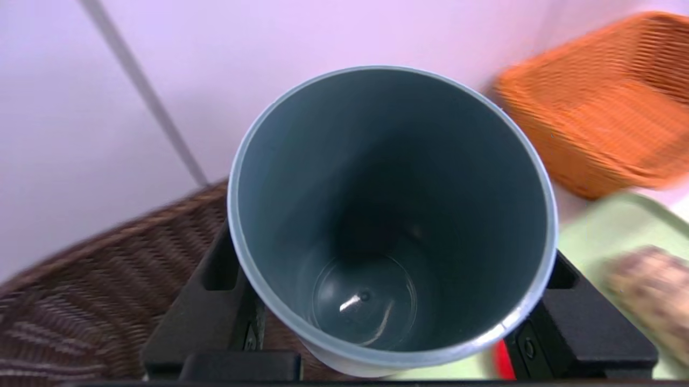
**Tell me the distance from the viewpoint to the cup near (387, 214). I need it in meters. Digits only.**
0.147

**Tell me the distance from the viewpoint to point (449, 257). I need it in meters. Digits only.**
0.128

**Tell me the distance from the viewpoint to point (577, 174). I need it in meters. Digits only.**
0.366

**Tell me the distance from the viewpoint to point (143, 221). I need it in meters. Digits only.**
0.275

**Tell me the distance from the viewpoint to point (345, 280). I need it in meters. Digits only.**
0.160

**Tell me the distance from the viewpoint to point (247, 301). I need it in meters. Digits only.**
0.082

